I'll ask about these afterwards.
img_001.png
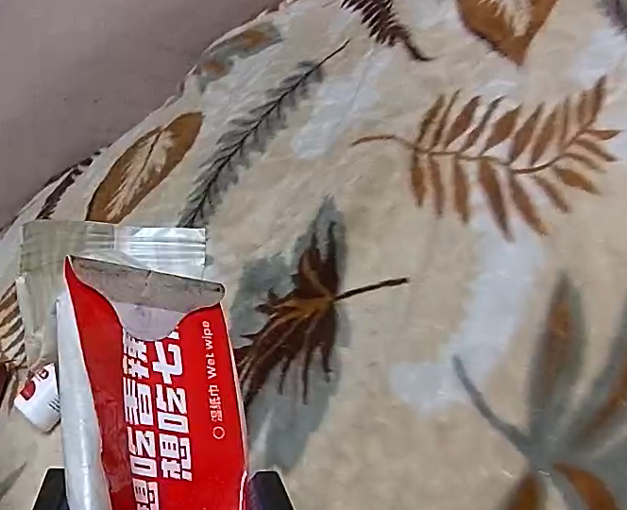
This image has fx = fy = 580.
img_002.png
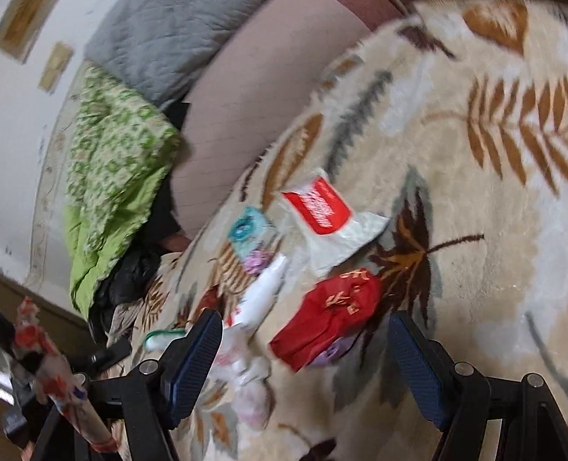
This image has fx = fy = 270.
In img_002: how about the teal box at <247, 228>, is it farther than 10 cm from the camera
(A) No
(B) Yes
(B) Yes
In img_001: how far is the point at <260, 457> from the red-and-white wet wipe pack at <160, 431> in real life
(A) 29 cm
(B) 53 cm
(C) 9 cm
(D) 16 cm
(D) 16 cm
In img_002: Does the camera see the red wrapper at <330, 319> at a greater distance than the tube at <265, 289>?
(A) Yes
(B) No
(B) No
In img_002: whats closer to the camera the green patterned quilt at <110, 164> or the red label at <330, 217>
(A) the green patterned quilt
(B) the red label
(B) the red label
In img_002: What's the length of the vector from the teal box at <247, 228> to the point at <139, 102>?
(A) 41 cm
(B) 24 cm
(A) 41 cm
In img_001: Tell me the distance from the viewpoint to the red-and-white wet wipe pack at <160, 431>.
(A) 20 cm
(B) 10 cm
(B) 10 cm
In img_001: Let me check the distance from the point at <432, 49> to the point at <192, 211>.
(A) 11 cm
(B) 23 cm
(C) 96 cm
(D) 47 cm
(B) 23 cm
